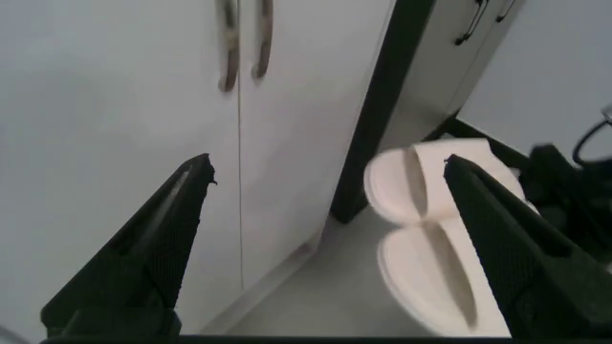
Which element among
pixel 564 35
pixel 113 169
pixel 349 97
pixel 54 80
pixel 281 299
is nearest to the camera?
pixel 54 80

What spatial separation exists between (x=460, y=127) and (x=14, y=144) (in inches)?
67.51

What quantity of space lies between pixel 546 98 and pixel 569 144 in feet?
0.71

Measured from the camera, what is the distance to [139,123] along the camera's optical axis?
231 mm

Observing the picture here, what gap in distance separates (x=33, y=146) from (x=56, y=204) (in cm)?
4.4

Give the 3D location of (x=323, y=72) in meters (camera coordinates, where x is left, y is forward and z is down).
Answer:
(-0.025, 0.404, -0.135)

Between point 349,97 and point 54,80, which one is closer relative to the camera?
point 54,80

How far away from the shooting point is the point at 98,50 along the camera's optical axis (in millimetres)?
191

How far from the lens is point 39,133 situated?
18.4 cm

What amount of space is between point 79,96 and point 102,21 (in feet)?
0.16

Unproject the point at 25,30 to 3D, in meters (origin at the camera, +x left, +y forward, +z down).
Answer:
(0.146, 0.162, -0.076)

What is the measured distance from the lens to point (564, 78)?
1.23 m

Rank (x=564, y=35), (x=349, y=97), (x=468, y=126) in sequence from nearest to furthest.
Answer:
(x=349, y=97)
(x=564, y=35)
(x=468, y=126)

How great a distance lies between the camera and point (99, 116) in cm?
20.7

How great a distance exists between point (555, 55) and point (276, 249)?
55.12 inches

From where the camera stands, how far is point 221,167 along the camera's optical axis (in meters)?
0.32

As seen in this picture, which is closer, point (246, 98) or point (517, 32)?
point (246, 98)

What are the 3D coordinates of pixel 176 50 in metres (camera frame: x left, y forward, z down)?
(0.096, 0.233, -0.095)

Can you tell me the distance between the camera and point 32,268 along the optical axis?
210 mm

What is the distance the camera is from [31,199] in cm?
19.3

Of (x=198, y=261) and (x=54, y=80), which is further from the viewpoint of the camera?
(x=198, y=261)

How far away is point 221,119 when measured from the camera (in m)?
0.30

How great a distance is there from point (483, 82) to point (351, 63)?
1236 millimetres
